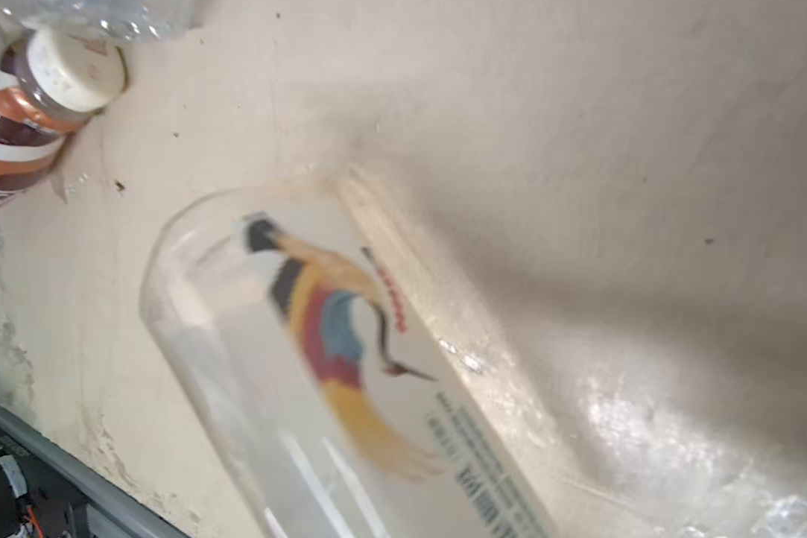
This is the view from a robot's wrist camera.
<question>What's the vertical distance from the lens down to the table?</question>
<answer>13.7 centimetres</answer>
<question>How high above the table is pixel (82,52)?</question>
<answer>2.0 centimetres</answer>
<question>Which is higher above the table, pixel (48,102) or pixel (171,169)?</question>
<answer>pixel (48,102)</answer>
